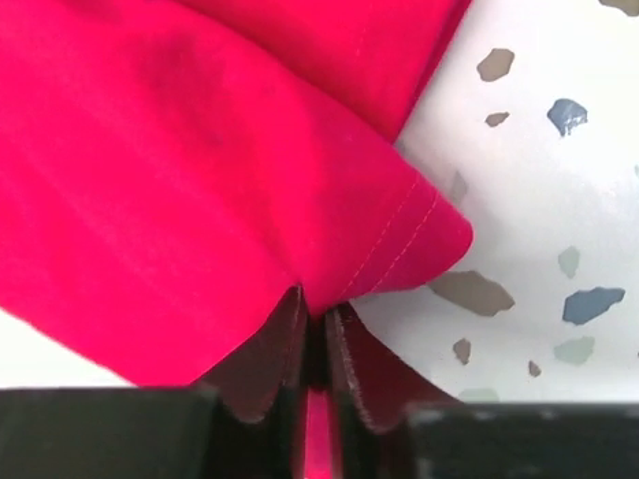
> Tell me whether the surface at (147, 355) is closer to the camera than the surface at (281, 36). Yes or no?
no
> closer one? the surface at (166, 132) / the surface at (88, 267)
The surface at (166, 132) is closer.
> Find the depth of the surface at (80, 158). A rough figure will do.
Looks like 17 cm.
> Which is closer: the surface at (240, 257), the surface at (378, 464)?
the surface at (378, 464)
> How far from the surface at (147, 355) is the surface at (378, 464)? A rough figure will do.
approx 17 cm
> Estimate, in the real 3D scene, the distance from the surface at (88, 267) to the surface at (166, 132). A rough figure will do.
The distance is about 7 cm.
